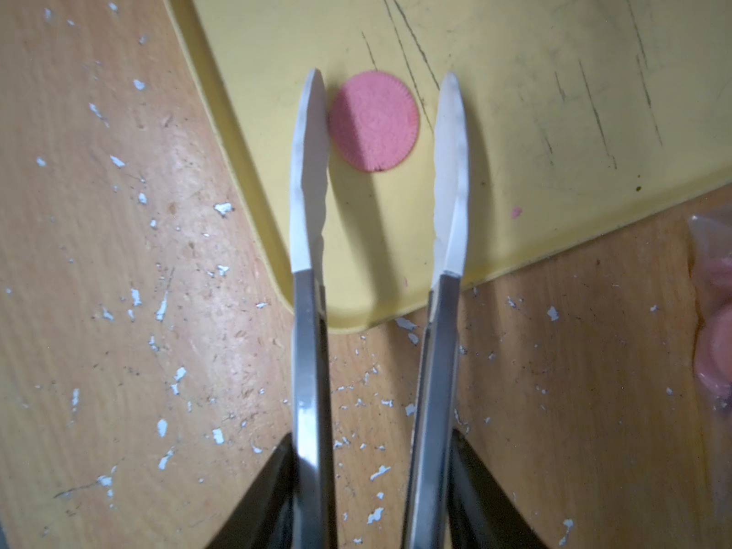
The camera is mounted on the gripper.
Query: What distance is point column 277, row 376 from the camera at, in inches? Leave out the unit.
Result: 6.4
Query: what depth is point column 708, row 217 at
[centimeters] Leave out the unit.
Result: 16.1
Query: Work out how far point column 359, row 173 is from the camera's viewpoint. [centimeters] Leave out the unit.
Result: 15.2
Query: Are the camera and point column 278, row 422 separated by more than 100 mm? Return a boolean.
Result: true
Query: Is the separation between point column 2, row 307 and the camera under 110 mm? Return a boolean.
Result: false
